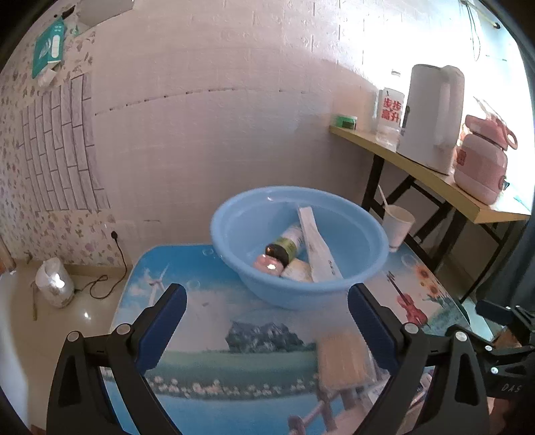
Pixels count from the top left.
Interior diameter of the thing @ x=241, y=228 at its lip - 24 centimetres
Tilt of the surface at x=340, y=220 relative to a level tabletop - 66 deg
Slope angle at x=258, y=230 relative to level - 63 deg
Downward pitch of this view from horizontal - 30 deg
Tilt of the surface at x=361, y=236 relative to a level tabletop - 69 deg
